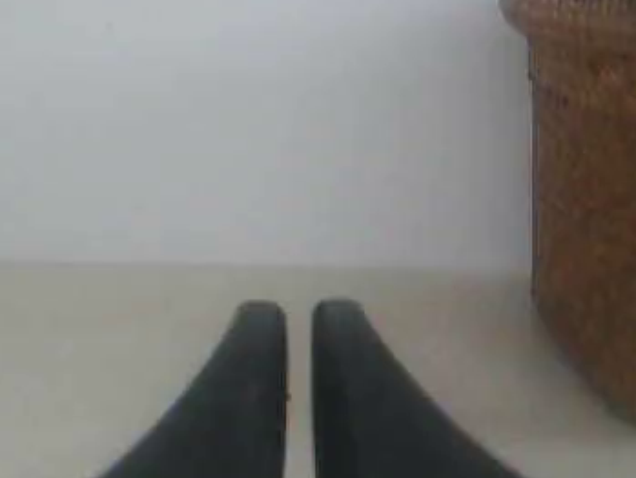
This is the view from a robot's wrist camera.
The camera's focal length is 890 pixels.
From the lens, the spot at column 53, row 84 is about 26 inches away.
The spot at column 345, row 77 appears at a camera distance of 26 inches.
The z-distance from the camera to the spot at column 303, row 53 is 25 inches.
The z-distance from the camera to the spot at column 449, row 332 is 24 inches.
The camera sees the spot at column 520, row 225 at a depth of 27 inches.
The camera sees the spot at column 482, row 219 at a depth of 27 inches.
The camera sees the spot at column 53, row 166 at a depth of 27 inches.
